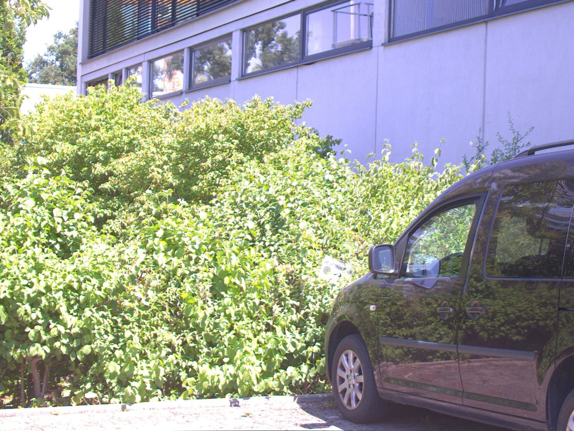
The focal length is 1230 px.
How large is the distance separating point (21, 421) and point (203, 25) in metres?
18.2

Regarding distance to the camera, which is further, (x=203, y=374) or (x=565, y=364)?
(x=203, y=374)

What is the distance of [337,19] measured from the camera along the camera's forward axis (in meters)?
21.1

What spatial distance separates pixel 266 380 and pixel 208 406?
1.76ft

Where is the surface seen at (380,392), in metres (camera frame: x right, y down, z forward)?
(0.63, 1.19, 8.30)

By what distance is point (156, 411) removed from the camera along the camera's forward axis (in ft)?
28.6

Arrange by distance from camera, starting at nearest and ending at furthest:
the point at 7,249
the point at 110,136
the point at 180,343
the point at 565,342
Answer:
the point at 565,342, the point at 7,249, the point at 180,343, the point at 110,136

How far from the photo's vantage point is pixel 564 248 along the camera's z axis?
6513mm

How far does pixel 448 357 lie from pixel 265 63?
1659 cm

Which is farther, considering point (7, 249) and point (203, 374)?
point (203, 374)

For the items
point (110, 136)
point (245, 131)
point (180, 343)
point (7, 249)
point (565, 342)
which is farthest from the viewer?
point (110, 136)

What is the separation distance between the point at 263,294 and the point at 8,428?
7.41 feet

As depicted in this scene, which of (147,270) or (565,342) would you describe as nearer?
(565,342)

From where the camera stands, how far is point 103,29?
111 ft

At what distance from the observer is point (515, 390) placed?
679 centimetres

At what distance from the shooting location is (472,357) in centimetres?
709

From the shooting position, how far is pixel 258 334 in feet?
30.0

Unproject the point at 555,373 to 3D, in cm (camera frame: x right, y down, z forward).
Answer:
(140, 82, 643)

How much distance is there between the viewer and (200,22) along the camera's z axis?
25824 mm

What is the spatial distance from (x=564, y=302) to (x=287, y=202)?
20.4 ft

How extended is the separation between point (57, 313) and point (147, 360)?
0.79 metres

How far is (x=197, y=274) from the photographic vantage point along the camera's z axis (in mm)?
9305

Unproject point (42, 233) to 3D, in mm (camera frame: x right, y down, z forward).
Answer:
(-1770, 130, 8884)
